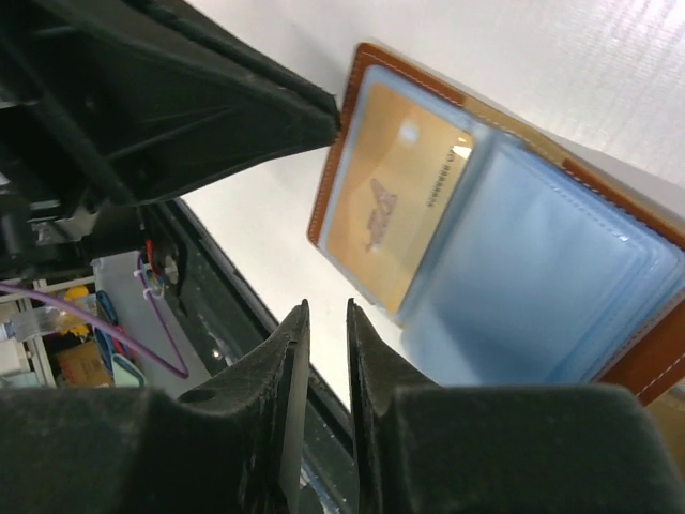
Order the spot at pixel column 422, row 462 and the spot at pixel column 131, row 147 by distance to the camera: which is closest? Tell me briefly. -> The spot at pixel column 422, row 462 is closer.
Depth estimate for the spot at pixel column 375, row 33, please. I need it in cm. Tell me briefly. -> Approximately 17.2 cm.
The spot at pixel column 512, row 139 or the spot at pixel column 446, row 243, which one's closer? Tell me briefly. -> Looks like the spot at pixel column 512, row 139.
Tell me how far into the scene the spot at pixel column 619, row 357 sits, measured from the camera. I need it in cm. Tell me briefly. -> I'd estimate 11.6 cm.
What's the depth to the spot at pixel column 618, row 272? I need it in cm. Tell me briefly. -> That's 11.0 cm.
